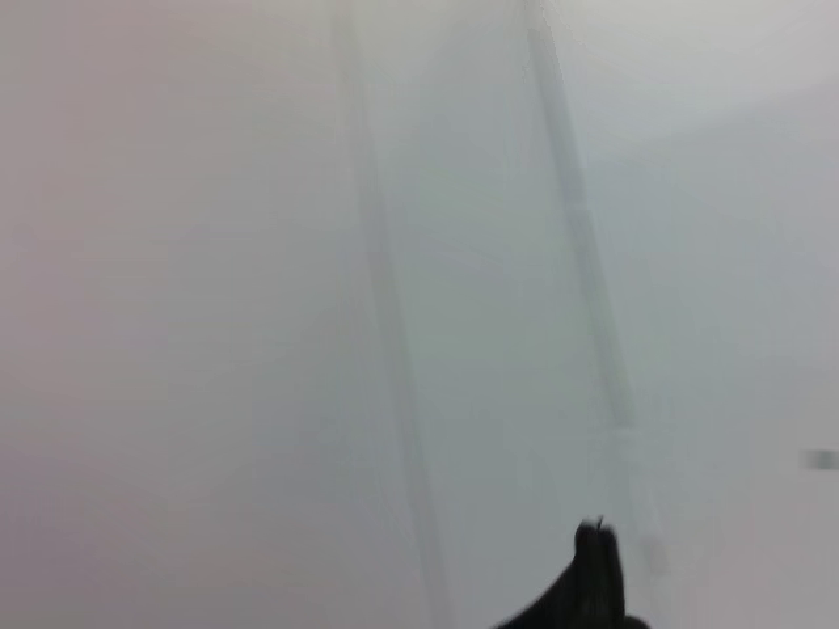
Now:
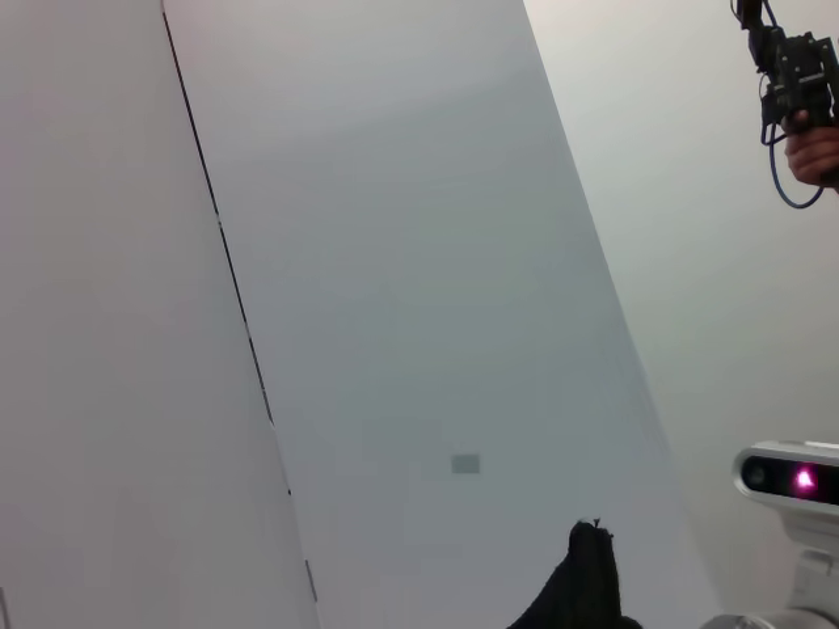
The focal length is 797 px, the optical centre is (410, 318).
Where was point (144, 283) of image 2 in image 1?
[516, 283]
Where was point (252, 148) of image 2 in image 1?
[603, 152]
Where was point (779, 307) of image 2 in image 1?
out of view
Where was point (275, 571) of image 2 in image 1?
[630, 545]
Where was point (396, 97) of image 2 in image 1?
[753, 91]
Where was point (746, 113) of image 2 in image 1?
out of view
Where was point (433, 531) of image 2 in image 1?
[790, 525]
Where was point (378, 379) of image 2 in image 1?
[731, 372]
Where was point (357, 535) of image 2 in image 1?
[708, 520]
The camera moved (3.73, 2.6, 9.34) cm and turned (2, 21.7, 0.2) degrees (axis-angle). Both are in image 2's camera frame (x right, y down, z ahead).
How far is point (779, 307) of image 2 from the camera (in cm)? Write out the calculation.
In image 1: out of view, so can't triangulate
Estimated depth: about 119.3 cm
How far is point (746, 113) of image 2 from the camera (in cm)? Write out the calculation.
In image 1: out of view, so can't triangulate
Estimated depth: about 123.0 cm
